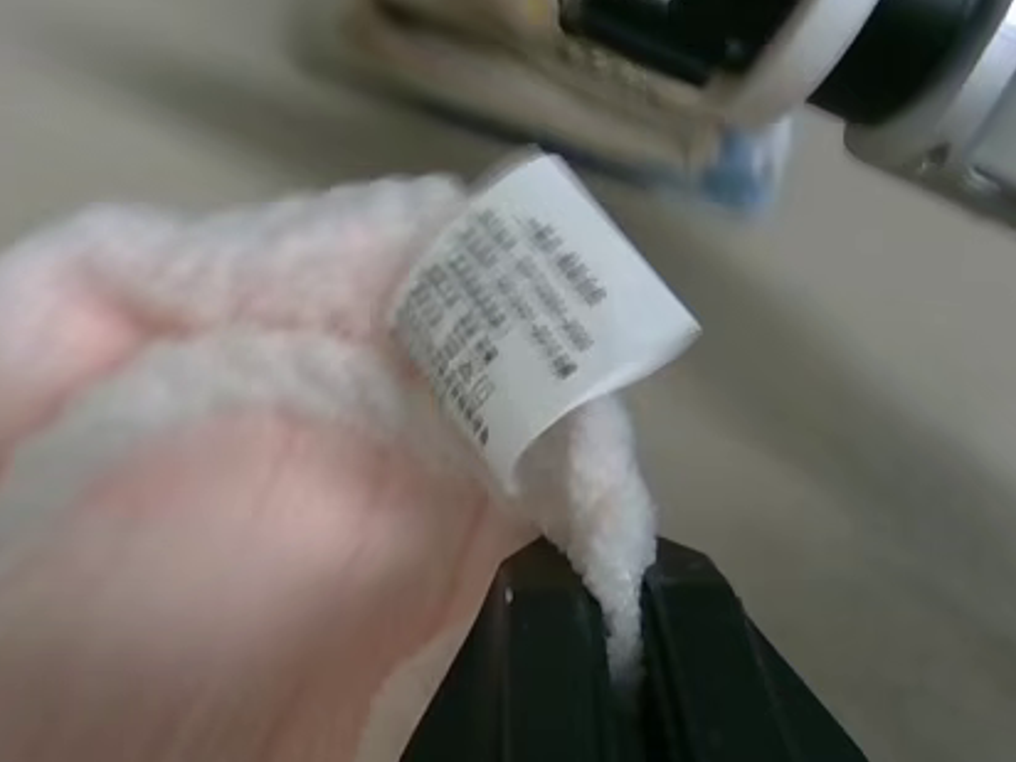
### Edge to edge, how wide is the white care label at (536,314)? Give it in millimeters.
Around 24 mm across.

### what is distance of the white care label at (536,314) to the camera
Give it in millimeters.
It's roughly 89 mm from the lens.

